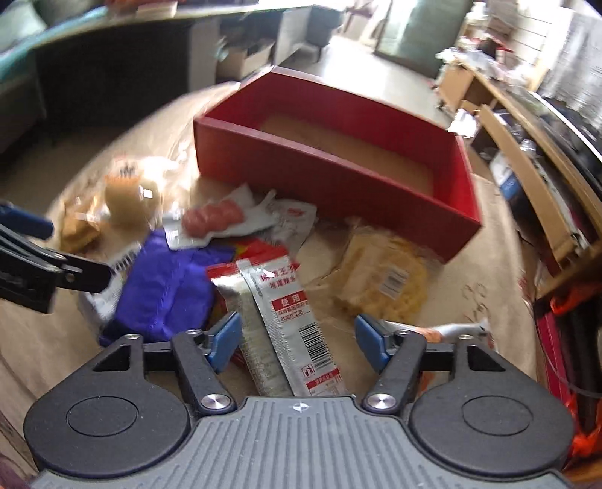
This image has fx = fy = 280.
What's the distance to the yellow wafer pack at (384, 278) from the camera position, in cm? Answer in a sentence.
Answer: The distance between the lens and the yellow wafer pack at (384, 278) is 20.6 cm.
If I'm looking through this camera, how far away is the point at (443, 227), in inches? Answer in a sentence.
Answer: The distance from the camera to the point at (443, 227) is 8.9 in.
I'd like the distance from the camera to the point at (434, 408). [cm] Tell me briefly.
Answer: The point at (434, 408) sits 5.0 cm from the camera.
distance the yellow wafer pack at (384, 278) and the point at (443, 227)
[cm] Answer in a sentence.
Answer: The actual distance between the yellow wafer pack at (384, 278) and the point at (443, 227) is close to 7.8 cm.
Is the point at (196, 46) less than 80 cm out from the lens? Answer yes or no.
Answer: yes
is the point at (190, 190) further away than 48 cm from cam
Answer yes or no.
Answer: no
